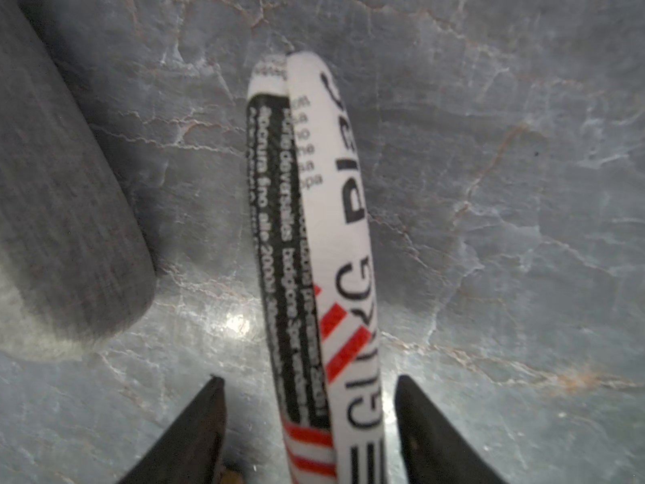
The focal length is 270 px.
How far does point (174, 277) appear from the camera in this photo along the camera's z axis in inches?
5.09

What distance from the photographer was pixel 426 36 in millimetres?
105

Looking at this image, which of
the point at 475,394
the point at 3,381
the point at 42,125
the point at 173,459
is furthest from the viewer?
the point at 3,381

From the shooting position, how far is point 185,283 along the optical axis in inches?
5.09

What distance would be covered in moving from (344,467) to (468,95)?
12.2cm

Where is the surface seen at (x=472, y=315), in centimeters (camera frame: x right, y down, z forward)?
(6.4, 2.9, 12.2)

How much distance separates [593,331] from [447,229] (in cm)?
7.1

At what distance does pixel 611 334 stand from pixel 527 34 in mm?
115

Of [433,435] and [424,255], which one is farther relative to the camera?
[424,255]

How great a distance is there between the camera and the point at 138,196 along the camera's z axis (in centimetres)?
12.4

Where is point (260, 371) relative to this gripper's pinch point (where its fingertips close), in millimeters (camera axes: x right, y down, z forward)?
(-24, 11, 39)

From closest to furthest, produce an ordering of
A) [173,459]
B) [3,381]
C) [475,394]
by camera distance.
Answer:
[173,459] → [475,394] → [3,381]

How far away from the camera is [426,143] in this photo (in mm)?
111

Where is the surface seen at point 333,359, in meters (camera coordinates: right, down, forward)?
(0.002, 0.025, 0.063)

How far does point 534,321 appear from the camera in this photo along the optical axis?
0.121m

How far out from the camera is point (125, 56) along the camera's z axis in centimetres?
11.3

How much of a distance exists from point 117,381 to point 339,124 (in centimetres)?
17.2

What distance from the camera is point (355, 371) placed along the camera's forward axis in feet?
0.210

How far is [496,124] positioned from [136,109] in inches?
5.97

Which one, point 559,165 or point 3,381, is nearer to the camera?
point 559,165

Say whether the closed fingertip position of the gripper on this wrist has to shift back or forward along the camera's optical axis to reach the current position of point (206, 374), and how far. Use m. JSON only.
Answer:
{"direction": "forward", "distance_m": 0.041}

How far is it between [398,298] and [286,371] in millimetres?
71

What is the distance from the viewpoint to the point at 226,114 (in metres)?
0.114

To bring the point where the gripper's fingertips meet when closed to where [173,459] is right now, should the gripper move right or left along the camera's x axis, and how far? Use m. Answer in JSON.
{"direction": "left", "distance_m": 0.029}

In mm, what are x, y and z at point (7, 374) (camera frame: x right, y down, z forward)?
(-187, 73, 148)

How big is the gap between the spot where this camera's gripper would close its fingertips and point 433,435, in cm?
4.4

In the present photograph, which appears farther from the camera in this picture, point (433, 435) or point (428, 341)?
point (428, 341)
